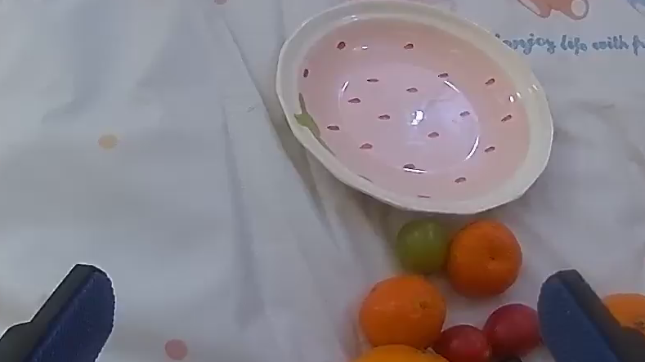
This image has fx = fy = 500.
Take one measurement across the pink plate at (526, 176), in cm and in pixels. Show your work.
Actual span ≈ 19.8 cm
Edge pixels: (280, 56), (548, 159)
Span in pixels = sqrt((548 - 280)^2 + (159 - 56)^2) = 287 px
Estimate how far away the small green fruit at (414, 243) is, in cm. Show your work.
Actual span ≈ 3.1 cm
Edge pixels: (394, 239), (447, 251)
Span in pixels = sqrt((447 - 394)^2 + (251 - 239)^2) = 54 px
Distance from the camera = focal length * actual span / span in pixels = 500 * 3.1 / 54 = 28.7 cm
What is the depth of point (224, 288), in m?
0.24
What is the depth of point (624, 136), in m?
0.36
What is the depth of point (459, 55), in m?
0.40
